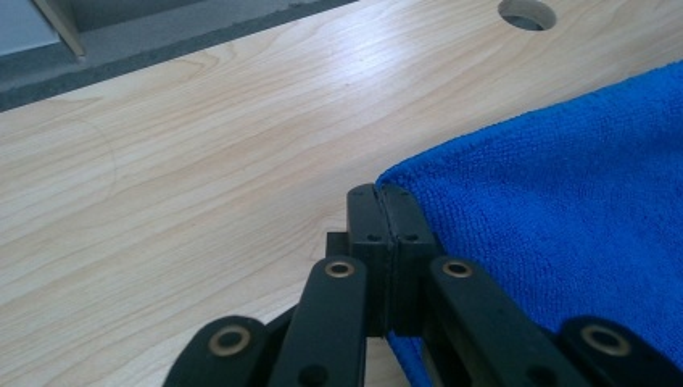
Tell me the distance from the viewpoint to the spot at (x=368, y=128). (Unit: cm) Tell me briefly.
22.5 cm or so.

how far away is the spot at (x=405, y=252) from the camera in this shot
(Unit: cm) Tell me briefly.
Looks like 7.8 cm.

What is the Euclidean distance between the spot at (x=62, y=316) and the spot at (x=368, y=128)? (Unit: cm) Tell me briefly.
About 18.7 cm, straight-line.

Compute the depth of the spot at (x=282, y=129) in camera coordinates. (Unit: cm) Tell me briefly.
Approximately 22.2 cm.

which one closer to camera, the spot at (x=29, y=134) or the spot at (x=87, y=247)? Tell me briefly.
The spot at (x=87, y=247), by the look of it.

